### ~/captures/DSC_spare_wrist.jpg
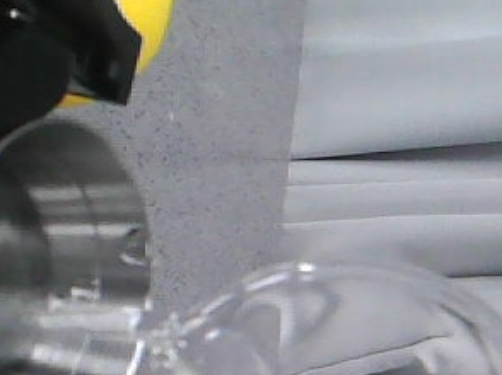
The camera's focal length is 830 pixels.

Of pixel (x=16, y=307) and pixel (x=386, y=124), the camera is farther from pixel (x=386, y=124).
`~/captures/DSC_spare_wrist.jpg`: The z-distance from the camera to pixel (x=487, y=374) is 121mm.
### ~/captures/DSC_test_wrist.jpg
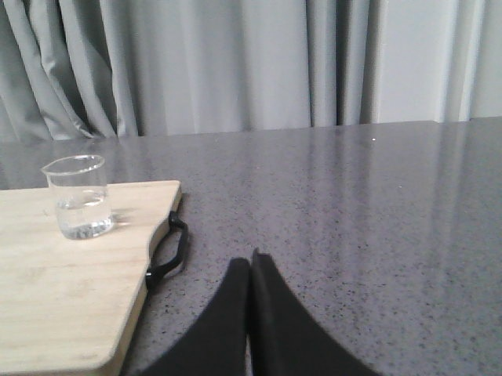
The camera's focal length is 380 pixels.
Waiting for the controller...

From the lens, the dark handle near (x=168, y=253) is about 334mm away.
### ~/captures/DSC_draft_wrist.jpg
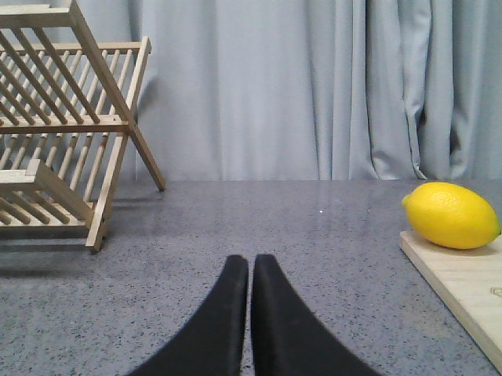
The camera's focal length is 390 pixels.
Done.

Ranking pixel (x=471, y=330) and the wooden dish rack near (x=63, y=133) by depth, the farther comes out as the wooden dish rack near (x=63, y=133).
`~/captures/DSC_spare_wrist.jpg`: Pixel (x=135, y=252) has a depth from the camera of 130mm.
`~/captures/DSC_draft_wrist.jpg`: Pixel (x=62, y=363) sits 271mm from the camera.
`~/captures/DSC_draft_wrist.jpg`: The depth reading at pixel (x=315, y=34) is 740mm.
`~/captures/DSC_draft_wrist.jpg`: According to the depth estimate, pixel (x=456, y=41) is 709mm from the camera.
